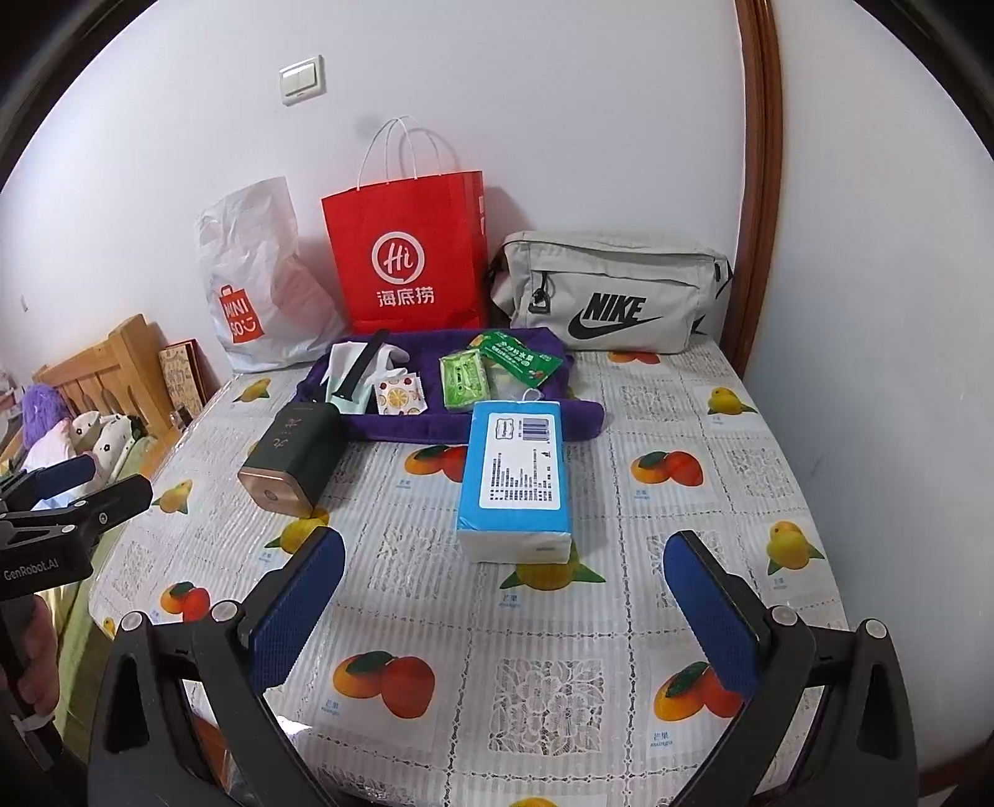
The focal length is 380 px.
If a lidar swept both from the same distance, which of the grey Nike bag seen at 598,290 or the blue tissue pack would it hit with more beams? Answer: the grey Nike bag
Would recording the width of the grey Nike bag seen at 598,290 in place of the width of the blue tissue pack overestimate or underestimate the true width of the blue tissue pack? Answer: overestimate
